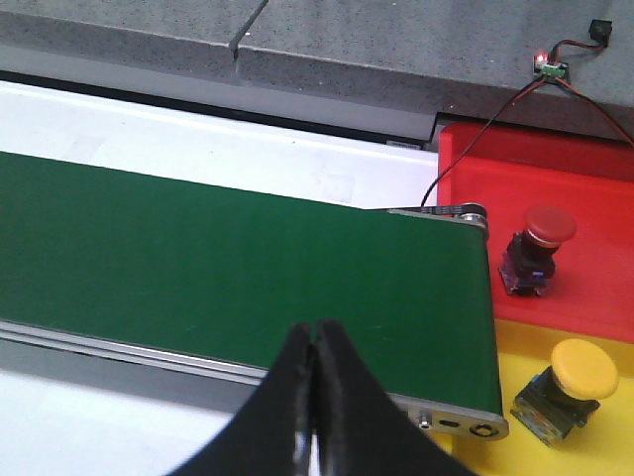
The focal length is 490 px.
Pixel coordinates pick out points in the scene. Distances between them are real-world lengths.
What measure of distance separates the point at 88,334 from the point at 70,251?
0.073 meters

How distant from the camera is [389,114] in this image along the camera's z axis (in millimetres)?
539

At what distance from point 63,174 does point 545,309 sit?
410 millimetres

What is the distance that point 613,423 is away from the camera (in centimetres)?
34.7

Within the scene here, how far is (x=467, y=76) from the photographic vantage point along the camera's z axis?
1.595ft

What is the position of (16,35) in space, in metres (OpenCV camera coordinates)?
(-0.336, -0.215, 0.554)

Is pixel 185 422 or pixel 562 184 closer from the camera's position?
pixel 185 422

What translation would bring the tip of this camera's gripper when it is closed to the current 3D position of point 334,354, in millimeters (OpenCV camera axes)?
(1, -7, -22)

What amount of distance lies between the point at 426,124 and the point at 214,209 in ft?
0.911

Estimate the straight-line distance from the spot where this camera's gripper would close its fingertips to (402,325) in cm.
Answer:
20.8

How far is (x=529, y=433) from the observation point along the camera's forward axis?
340 mm

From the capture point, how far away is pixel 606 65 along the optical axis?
0.517 meters

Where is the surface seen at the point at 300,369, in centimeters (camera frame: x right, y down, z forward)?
(-0.2, 2.6, 8.9)

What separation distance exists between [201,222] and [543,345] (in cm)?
27.5

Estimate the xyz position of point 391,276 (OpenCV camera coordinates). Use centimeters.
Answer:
(5.4, 3.5, 34.2)

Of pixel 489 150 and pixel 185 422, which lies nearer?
pixel 185 422

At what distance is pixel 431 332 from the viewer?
31.2 centimetres

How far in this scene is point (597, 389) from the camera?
0.285 m

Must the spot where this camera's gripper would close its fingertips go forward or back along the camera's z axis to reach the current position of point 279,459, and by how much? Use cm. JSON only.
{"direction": "back", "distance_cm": 5.4}

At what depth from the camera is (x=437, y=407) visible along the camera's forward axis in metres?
0.279

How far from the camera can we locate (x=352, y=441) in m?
0.067

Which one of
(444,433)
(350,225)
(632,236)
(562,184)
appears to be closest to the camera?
(444,433)

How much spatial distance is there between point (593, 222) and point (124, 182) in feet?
1.437

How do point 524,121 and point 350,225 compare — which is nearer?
point 350,225

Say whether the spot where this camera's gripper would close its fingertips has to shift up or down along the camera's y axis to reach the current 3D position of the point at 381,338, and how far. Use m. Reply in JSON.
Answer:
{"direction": "down", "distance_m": 0.039}

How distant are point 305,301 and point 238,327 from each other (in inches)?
1.85

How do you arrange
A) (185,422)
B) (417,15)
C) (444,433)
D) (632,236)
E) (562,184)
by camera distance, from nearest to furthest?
(444,433) < (185,422) < (632,236) < (562,184) < (417,15)
